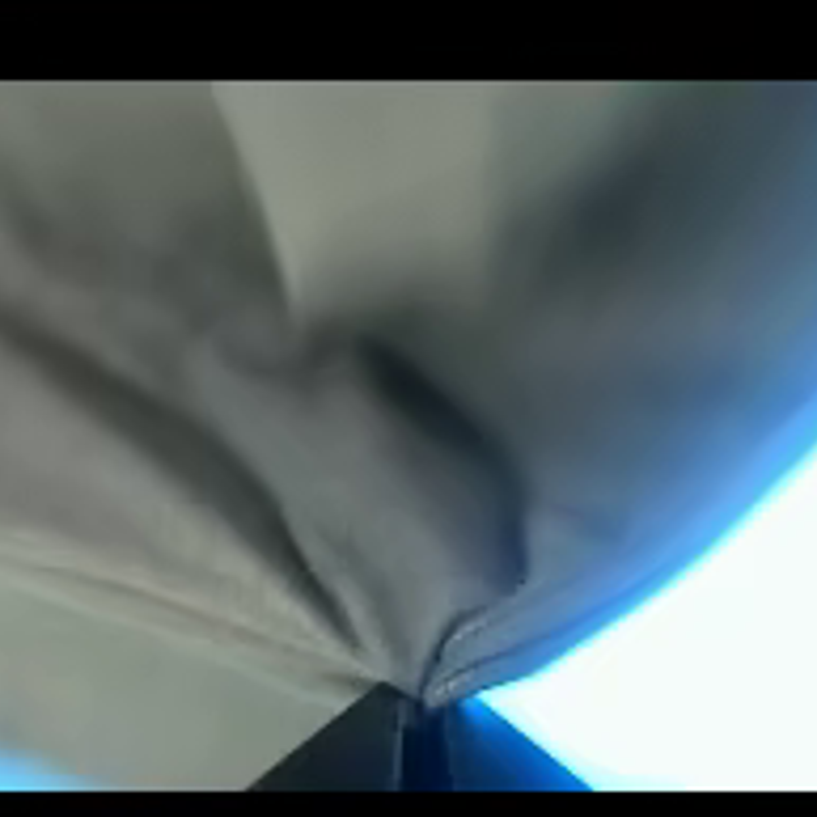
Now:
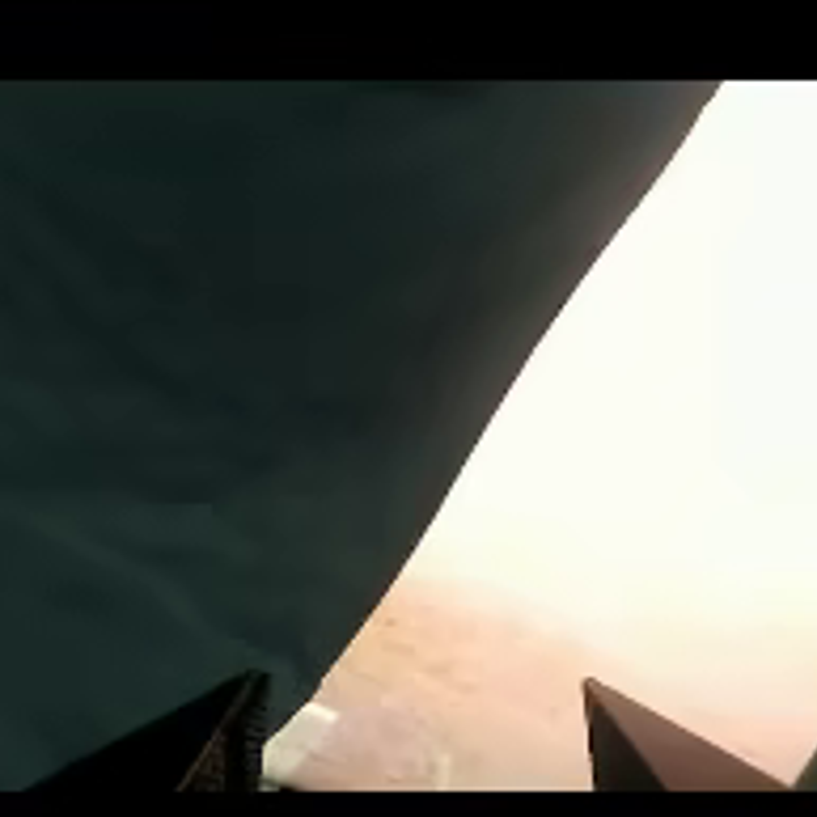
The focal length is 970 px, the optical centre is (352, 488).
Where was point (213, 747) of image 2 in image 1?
on the gripper
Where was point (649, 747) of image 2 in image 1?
on the gripper
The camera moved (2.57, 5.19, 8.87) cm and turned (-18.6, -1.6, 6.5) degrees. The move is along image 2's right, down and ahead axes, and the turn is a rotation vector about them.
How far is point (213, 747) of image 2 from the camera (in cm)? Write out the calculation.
Match in image 1: it moves with the camera, so can't triangulate
Depth by eye: about 13.4 cm
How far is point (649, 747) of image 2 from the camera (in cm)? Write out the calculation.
Match in image 1: it moves with the camera, so can't triangulate
Depth by eye: about 13.0 cm
